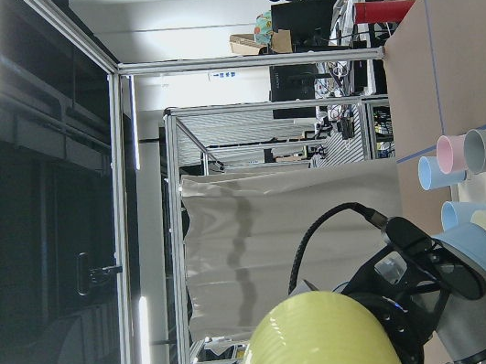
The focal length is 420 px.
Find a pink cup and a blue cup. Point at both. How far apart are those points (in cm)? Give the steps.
Pink cup: pixel (450, 145), depth ≈ 81.2 cm
Blue cup: pixel (456, 213), depth ≈ 80.2 cm
Difference across the image ≈ 12.9 cm
Depth difference = 81.2 - 80.2 = 1.0 cm
Total distance = sqrt(difference across the image^2 + depth difference^2) = sqrt(12.9^2 + 1.0^2) = 12.9 cm
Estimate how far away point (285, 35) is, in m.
2.24
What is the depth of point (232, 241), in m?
1.96
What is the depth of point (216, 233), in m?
1.97
